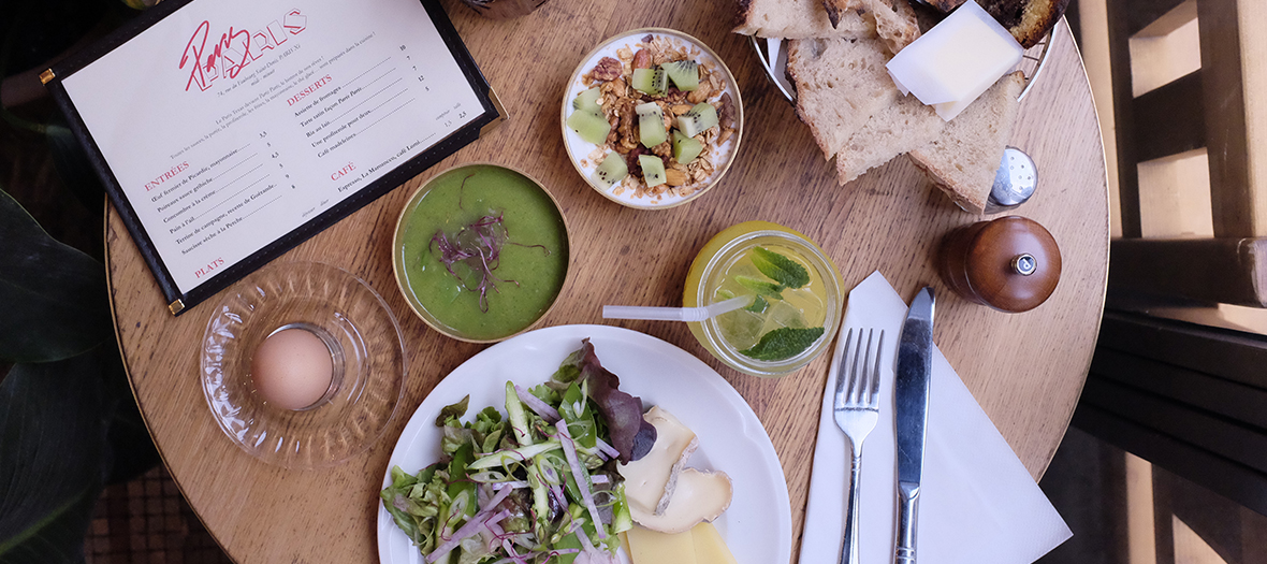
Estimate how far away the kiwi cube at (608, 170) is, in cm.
55.5
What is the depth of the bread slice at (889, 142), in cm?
54.2
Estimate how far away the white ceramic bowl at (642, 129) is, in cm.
55.5
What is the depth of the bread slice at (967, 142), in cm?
54.2
